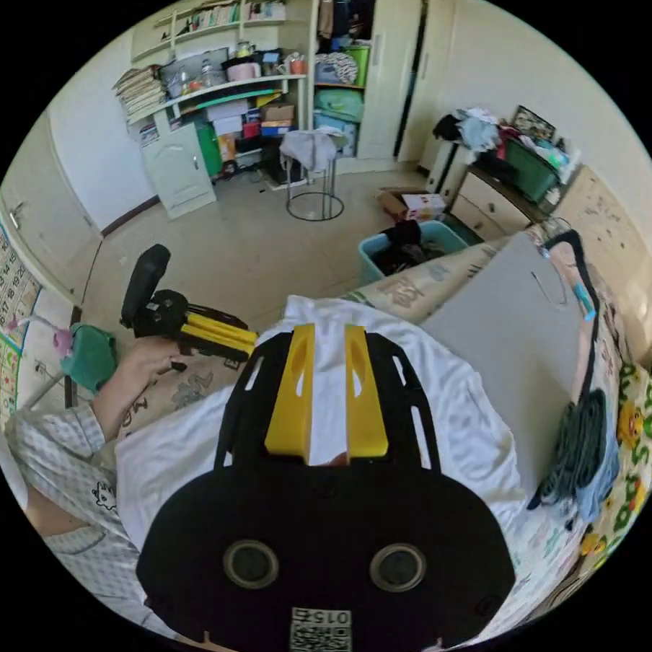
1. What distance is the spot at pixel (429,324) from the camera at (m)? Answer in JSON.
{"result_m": 0.324}
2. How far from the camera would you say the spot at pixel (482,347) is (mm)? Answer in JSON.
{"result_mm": 309}
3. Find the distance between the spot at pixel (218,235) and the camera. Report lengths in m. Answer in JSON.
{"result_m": 1.112}
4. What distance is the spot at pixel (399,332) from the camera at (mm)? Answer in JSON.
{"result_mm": 313}
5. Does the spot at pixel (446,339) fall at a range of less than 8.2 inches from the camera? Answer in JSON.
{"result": false}
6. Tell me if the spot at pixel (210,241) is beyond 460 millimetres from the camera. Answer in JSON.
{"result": true}
